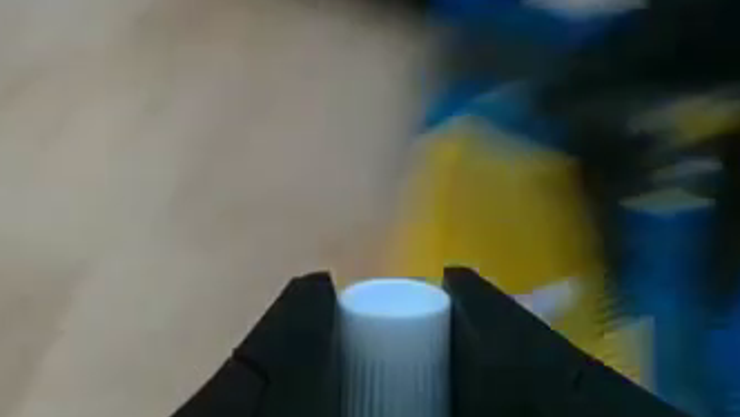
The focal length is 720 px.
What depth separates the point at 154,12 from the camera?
1.479 feet

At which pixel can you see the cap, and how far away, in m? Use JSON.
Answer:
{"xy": [391, 344], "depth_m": 0.091}

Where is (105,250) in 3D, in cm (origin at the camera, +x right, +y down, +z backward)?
(-12.8, 2.0, -34.2)

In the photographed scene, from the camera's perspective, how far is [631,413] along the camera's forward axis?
2.62 inches

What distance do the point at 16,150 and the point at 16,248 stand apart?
0.194ft

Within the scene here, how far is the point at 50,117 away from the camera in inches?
14.80

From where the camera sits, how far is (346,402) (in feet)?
0.245

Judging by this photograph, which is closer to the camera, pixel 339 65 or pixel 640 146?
pixel 640 146

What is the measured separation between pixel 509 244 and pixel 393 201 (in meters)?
0.072

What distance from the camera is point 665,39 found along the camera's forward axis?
0.230 meters

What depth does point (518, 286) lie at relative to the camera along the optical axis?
16.33 inches

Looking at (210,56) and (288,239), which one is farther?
(210,56)

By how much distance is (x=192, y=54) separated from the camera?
17.29 inches

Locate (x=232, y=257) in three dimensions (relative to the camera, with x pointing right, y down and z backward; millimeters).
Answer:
(-70, 24, -365)

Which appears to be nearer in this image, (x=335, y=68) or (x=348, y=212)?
(x=348, y=212)

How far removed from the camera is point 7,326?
306 mm

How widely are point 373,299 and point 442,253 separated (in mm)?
317

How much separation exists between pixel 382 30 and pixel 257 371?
0.467m

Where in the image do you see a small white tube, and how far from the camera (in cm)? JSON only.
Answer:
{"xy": [391, 395], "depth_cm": 9.3}
